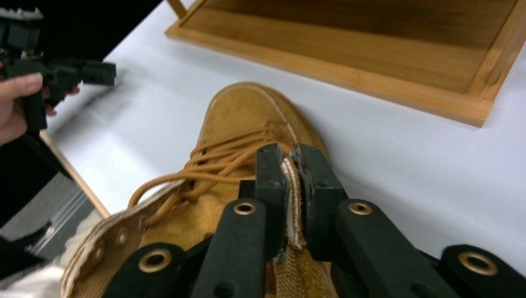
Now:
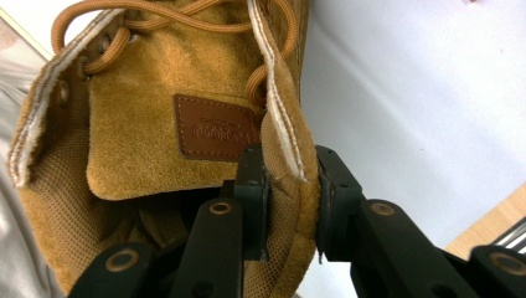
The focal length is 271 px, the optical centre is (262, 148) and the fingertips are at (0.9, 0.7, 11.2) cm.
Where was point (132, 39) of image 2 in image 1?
[182, 203]
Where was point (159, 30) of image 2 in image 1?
[203, 194]
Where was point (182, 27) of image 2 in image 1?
[220, 189]
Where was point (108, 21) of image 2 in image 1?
[167, 191]
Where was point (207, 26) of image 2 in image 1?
[237, 179]
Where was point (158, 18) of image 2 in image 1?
[203, 184]
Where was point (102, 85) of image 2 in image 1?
[153, 233]
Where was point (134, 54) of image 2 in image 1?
[183, 213]
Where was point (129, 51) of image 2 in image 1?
[179, 212]
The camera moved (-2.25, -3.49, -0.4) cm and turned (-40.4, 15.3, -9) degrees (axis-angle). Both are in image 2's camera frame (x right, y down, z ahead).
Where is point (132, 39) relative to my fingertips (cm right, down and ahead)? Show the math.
In image 1: (182, 203)
Lens distortion: small
Without the rotation = (182, 203) rotated by (40.4, -15.3, 9) degrees = (79, -36)
Disparity in y = -36 - 39 = -75 px
Pixels from centre = -36 - 148 = -184 px
Depth = (focal length * move down - pixels from centre * move ahead) / disparity = (271 * (-3.49) - (-184) * (-0.4)) / (-75) = (-945.79 - 73.6) / (-75) = -1019.39 / (-75) = 13.6 cm
Right of the camera ~ -6.6 cm
Down from the camera ~ -5.6 cm
Offset = (right, down, depth) - fingertips = (-6.6, -5.6, 13.6) - (0.9, 0.7, 11.2) = (-7.5, -6.3, 2.4) cm
Between the fingers? no
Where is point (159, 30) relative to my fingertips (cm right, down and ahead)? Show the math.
In image 1: (203, 194)
Lens distortion: small
Without the rotation = (203, 194) rotated by (40.4, -15.3, 9) degrees = (109, -42)
Disparity in y = -42 - 30 = -72 px
Pixels from centre = -42 - 148 = -190 px
Depth = (focal length * move down - pixels from centre * move ahead) / disparity = (271 * (-3.49) - (-190) * (-0.4)) / (-72) = (-945.79 - 76) / (-72) = -1021.79 / (-72) = 14.2 cm
Right of the camera ~ -5.5 cm
Down from the camera ~ -6.3 cm
Offset = (right, down, depth) - fingertips = (-5.5, -6.3, 14.2) - (0.9, 0.7, 11.2) = (-6.4, -7.0, 3.0) cm
Between the fingers? no
